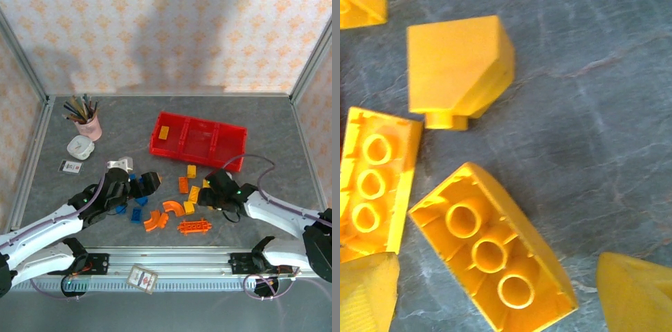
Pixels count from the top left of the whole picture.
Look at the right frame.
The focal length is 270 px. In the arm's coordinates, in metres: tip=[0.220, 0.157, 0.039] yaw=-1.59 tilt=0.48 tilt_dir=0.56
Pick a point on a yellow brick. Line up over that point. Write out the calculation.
Yellow brick: pixel (494, 256)
Going straight down, the gripper lands at: (502, 258)
Gap right in the picture ≈ -0.004 m
Gap up in the picture ≈ 0.000 m
Picture right, in the arm's axes = (cos(yaw), sin(yaw)) = (cos(-1.59), sin(-1.59)) = (-0.019, -1.000)
Picture up, in the arm's axes = (-sin(yaw), cos(yaw)) = (1.000, -0.019)
Move = gap right × picture right + gap up × picture up = -0.004 × (-0.019, -1.000) + 0.000 × (1.000, -0.019) = (0.000, 0.004) m
Target = tip + move = (0.220, 0.157) + (0.000, 0.004) = (0.220, 0.161) m
Length of the move = √(0.000² + 0.004²) = 0.004 m
Lined up already (within 0.02 m)? 0.004 < 0.02, so yes
